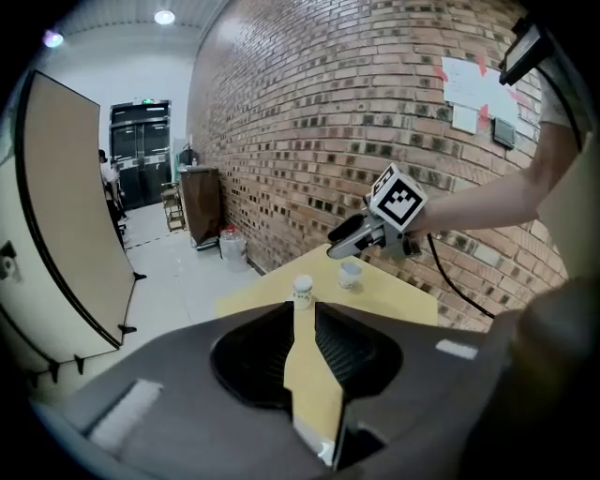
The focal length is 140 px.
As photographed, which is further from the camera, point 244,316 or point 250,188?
point 250,188

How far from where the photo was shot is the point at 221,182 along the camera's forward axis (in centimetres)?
161.2

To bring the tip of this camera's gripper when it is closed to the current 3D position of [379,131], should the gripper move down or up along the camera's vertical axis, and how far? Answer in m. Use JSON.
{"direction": "up", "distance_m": 0.459}

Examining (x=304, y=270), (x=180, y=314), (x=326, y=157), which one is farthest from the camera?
(x=180, y=314)

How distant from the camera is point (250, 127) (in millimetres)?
954

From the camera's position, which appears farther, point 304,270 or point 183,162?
point 183,162

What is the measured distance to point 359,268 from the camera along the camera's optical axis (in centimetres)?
46.4

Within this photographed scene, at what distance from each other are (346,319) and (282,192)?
0.909 m

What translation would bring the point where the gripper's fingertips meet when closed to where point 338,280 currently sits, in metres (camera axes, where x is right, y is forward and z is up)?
(0.127, 0.375, -0.114)

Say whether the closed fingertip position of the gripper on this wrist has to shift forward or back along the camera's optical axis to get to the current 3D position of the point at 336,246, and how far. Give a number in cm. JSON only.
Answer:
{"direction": "forward", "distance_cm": 14.8}

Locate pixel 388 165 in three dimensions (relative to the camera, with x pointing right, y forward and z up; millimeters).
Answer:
(339, 468, 268)

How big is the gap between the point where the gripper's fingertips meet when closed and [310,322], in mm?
314

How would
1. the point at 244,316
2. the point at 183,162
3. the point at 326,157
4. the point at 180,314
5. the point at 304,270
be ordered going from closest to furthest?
the point at 244,316, the point at 304,270, the point at 326,157, the point at 180,314, the point at 183,162

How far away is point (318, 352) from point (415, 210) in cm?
36.3

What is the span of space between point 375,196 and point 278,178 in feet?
2.667

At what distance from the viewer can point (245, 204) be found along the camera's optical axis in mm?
1315

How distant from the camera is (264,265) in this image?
4.513 ft

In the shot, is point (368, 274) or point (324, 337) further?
point (368, 274)

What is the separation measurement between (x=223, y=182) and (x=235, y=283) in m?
1.212

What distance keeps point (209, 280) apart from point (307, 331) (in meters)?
1.396

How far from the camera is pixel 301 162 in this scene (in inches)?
29.13

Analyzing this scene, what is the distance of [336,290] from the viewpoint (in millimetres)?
476

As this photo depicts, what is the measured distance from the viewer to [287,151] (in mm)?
783

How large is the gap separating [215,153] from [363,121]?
6.243 ft

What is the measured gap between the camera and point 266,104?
0.772 m

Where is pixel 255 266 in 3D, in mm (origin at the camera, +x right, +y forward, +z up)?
(-517, 1530, -365)

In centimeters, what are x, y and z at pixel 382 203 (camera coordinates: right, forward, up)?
(11.7, 18.5, 4.4)
